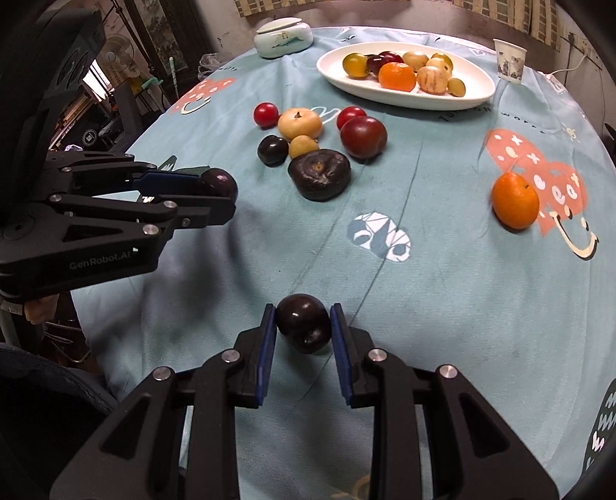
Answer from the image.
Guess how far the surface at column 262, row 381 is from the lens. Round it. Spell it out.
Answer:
Seven centimetres
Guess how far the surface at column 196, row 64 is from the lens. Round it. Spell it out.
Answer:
One hundred six centimetres
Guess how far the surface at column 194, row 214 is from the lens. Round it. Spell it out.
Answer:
Eleven centimetres
